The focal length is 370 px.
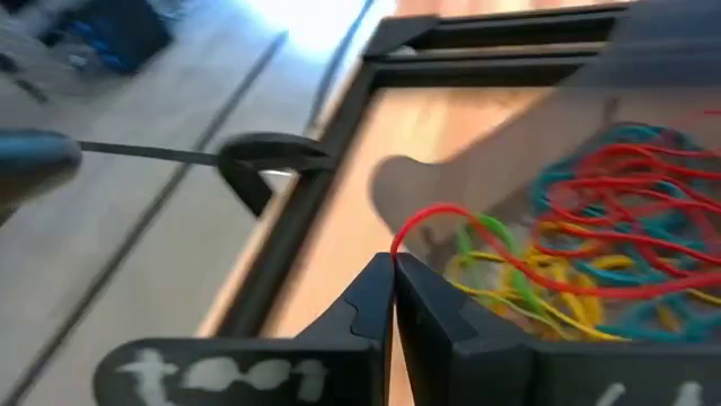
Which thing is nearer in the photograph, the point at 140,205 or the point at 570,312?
the point at 570,312

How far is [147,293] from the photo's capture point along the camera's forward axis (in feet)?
4.545

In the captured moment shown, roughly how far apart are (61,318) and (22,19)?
1.895 m

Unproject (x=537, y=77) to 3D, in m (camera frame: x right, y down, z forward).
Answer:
(0.124, -0.088, 0.254)

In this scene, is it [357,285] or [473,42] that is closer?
[357,285]

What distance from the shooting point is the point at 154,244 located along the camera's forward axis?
5.034 ft

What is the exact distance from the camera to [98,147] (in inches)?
85.66

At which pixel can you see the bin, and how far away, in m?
(451,186), 0.229 m

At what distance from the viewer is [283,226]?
9.64 inches

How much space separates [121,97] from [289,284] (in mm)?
2887

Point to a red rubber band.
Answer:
(410, 221)

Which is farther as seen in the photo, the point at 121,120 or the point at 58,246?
the point at 121,120

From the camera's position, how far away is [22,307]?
5.065 feet

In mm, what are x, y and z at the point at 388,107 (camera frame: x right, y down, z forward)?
(23, -77, 297)

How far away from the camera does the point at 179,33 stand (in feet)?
9.480

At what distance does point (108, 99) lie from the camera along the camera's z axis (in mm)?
2537

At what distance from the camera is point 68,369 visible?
4.208 ft

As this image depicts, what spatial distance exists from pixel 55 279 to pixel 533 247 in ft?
6.636

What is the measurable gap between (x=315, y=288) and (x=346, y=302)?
0.495 ft
